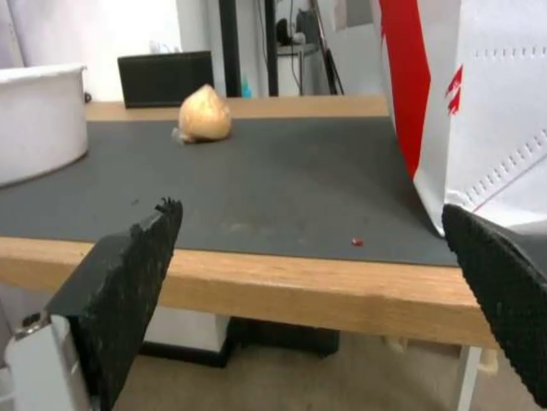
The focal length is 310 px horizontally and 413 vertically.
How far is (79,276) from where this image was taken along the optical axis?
85mm

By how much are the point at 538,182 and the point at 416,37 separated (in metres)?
0.118

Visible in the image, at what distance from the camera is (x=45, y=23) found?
97.5cm

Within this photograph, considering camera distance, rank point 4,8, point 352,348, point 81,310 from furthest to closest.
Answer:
point 352,348, point 4,8, point 81,310

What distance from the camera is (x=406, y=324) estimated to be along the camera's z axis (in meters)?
0.220

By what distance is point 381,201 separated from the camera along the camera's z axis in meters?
0.314

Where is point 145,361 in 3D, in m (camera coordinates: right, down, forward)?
(-0.507, 0.464, 1.268)

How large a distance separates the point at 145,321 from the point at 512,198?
9.88 inches

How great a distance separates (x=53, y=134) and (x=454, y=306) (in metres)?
0.472

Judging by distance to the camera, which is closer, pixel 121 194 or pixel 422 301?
pixel 422 301

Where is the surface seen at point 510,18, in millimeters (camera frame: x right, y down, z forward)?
(155, -92, 198)

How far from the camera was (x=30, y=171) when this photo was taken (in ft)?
1.324

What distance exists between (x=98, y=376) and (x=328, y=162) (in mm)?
365

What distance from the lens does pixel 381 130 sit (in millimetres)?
510

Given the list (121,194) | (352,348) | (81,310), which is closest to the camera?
(81,310)

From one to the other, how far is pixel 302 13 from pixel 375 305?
281.2 cm

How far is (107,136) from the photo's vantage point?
609mm

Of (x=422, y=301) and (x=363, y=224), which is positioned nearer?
(x=422, y=301)

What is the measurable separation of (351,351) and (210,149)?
3.109 ft

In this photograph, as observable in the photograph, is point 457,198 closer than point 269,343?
Yes

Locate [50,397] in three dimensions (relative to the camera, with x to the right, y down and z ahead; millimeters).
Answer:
(-43, 28, 62)

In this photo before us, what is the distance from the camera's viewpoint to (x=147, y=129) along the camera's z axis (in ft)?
2.043

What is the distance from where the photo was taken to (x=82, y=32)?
95.5 cm
